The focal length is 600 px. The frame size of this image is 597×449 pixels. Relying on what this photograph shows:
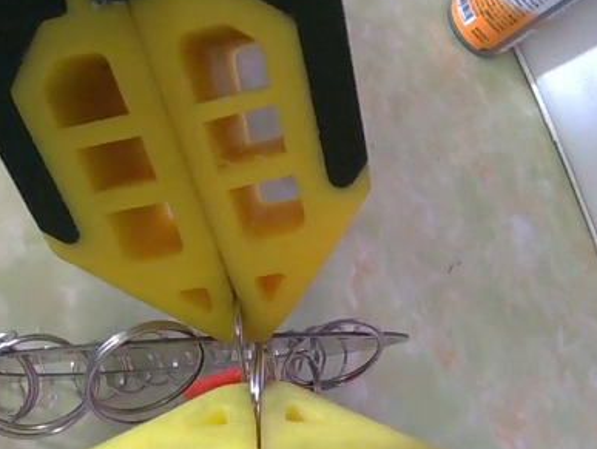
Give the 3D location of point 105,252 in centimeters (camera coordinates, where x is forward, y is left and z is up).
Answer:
(9.2, 3.0, -0.4)

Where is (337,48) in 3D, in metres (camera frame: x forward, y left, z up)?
(0.076, -0.005, 0.022)

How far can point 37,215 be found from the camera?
0.087 meters

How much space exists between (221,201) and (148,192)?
0.011 m

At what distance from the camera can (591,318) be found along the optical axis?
388mm

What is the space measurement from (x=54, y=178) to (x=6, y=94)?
1.4 cm

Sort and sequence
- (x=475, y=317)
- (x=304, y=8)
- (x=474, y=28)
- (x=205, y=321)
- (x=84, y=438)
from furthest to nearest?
1. (x=474, y=28)
2. (x=475, y=317)
3. (x=84, y=438)
4. (x=205, y=321)
5. (x=304, y=8)

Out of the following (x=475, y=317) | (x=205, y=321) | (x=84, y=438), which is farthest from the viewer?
(x=475, y=317)

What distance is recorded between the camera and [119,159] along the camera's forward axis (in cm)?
8.8

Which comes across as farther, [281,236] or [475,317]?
[475,317]

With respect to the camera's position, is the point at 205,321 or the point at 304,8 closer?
the point at 304,8

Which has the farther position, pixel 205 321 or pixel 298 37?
pixel 205 321

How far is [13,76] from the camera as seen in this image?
0.076 m

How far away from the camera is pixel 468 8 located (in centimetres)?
39.4

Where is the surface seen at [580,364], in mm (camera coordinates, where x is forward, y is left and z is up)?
(370, -163, -81)

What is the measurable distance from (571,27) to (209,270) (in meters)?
0.379

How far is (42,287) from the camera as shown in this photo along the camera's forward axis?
0.750 ft

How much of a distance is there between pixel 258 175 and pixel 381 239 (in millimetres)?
242

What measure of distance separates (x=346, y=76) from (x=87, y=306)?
0.618 feet

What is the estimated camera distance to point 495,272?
35.8cm

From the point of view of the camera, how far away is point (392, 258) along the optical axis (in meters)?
0.322

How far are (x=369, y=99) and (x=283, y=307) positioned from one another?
10.50 inches

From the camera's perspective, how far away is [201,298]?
10.0cm
